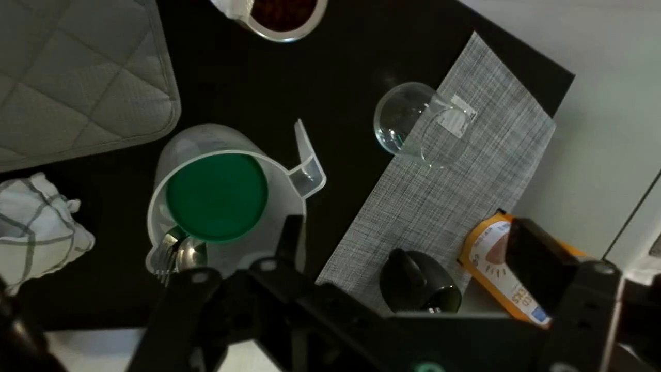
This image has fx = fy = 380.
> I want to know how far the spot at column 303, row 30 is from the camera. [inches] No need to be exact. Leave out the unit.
13
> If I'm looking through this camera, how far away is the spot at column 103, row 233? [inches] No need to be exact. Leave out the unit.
16
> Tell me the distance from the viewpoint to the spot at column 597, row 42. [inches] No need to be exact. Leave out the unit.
25
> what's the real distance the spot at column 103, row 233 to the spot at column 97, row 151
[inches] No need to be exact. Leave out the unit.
4
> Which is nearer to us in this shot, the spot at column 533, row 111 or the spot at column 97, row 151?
spot at column 97, row 151
